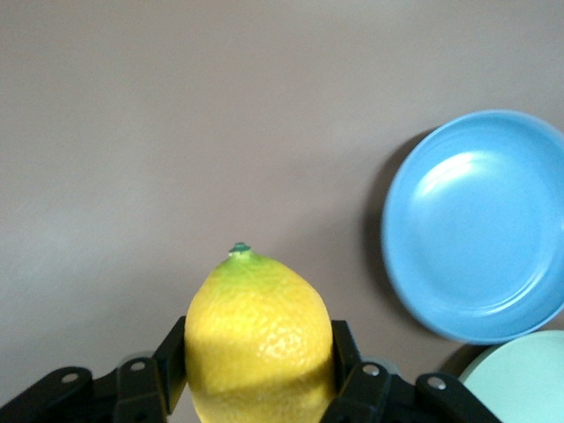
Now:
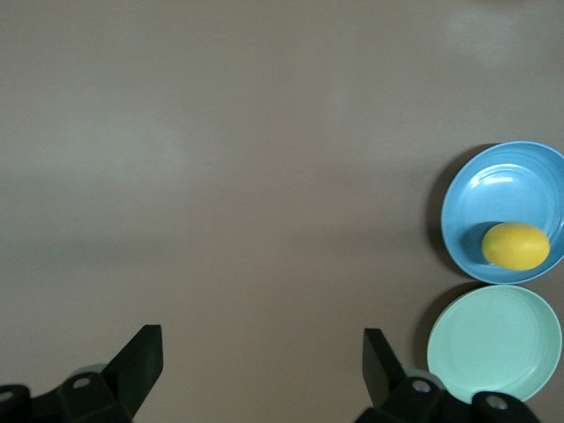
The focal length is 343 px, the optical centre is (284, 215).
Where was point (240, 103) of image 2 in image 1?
[1, 186]
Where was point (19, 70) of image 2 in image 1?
out of view
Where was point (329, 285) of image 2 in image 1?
out of view
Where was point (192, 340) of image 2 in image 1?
out of view
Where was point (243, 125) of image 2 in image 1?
[20, 221]
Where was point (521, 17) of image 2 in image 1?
out of view
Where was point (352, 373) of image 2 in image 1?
out of view
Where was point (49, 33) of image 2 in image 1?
out of view
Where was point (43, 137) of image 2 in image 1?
out of view
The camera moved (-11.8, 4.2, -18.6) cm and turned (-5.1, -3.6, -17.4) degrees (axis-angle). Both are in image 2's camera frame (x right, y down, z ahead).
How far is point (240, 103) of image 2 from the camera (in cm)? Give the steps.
Match in image 1: (1, 186)
Lens distortion: small
With the camera's turn undone = (1, 186) rotated by (5.1, 3.6, 17.4) degrees = (55, 79)
Shift in x = 55 - 240 = -185 px
Pixels from centre = 55 - 284 = -229 px
Depth = (focal length * move right - pixels from centre * move ahead) / shift = (343 * (-11.8) - (-229) * (-18.6)) / (-185) = (-4047.4 - 4259.4) / (-185) = -8306.8 / (-185) = 44.9 cm
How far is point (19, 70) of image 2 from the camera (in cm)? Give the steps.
Match in image 1: out of view, so can't triangulate
Depth ≈ 43.1 cm
